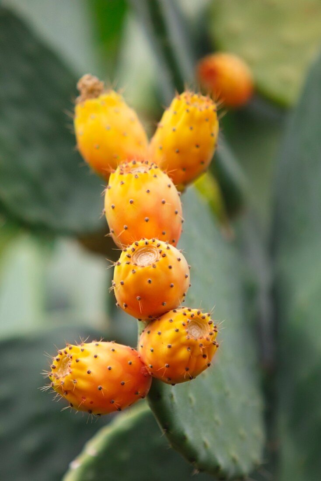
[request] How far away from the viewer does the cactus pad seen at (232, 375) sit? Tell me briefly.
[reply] 0.765 m or so.
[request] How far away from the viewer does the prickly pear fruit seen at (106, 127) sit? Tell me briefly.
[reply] 0.663 m or so.
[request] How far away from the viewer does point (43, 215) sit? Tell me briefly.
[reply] 0.927 m or so.
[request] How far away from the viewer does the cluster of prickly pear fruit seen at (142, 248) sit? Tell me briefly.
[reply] 0.565 m or so.
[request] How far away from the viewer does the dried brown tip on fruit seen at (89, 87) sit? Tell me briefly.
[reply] 0.669 m or so.
